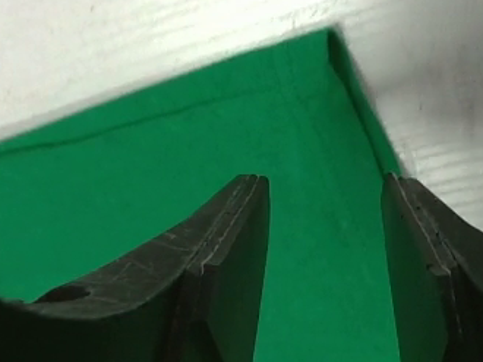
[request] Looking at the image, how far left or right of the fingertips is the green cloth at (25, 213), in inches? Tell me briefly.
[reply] From here, 4.6 in left.
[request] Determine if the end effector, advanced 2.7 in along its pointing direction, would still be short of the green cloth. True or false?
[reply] false
